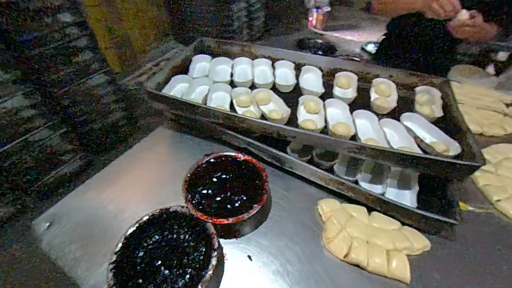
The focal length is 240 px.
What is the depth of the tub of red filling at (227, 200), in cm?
56.0
